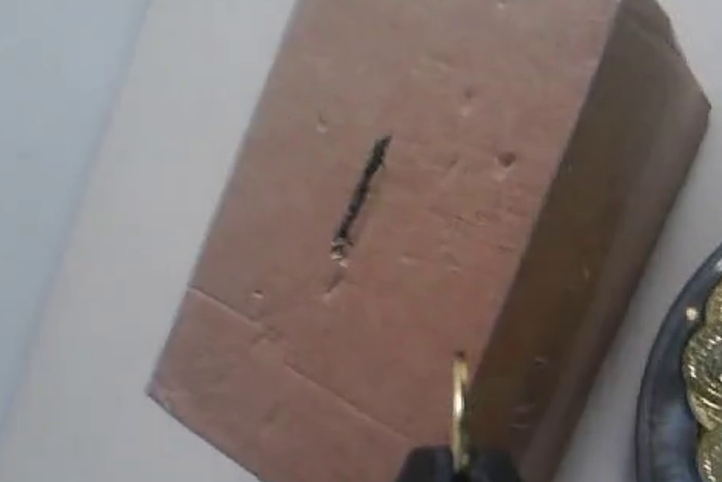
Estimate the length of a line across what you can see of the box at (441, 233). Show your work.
True size ≈ 16.3 cm
Edges: (240, 149), (624, 309)
Apparent size = √((624 - 240)² + (309 - 149)²) = 416 px
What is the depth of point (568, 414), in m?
0.299
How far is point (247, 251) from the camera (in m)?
0.288
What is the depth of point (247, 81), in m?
0.466
